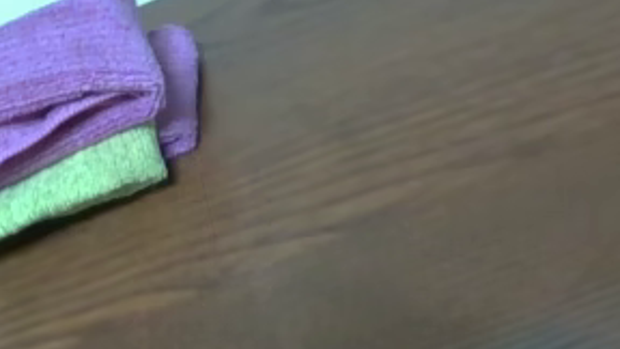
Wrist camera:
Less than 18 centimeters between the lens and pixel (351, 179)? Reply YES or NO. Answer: NO.
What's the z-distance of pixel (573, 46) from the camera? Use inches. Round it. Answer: Approx. 15 inches.
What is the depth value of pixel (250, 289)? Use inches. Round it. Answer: Approx. 12 inches.
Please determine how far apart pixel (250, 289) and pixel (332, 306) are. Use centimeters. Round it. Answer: Approx. 4 centimeters.
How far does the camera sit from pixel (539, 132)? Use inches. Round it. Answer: Approx. 13 inches.
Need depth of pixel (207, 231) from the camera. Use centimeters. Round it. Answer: Approx. 36 centimeters.
